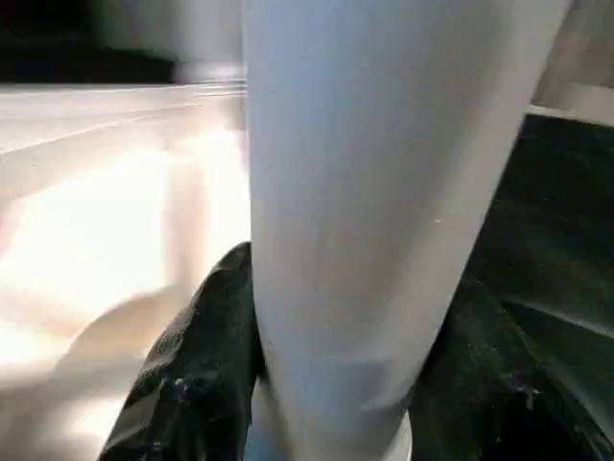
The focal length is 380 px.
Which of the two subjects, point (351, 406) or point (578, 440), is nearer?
point (578, 440)

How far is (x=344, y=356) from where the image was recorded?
65 mm

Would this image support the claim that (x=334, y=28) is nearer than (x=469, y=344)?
Yes

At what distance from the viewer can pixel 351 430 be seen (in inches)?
2.94

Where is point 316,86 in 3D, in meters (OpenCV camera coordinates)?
(0.001, -0.018, 0.046)

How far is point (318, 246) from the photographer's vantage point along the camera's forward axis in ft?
0.182

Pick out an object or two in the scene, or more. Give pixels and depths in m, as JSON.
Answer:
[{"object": "tube", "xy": [365, 211], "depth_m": 0.051}]

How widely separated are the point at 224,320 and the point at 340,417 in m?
0.030

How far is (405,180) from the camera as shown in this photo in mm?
49

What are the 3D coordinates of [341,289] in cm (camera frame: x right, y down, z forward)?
(0.5, 0.8, 5.8)

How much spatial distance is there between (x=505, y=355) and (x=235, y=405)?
43mm

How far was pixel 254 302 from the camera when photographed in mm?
72

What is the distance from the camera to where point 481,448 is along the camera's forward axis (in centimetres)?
6.2

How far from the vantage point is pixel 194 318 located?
0.062 meters

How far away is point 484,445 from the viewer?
0.062 m

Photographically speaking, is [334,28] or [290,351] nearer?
[334,28]
